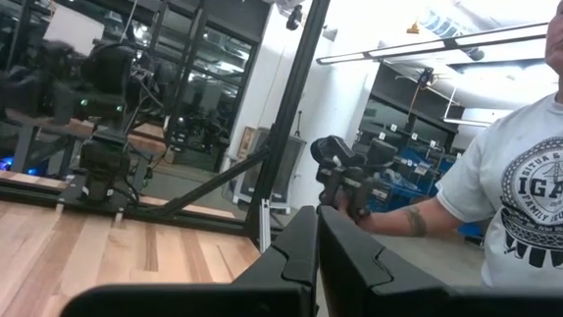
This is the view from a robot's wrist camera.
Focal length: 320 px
> Camera distance of the point at x=31, y=209?
0.62 m.
> How far back from the lens is the point at x=262, y=104?
4.49 m.
> Compute the norm of the vector from the point at x=449, y=17 to the point at x=97, y=108.
3.45 m.
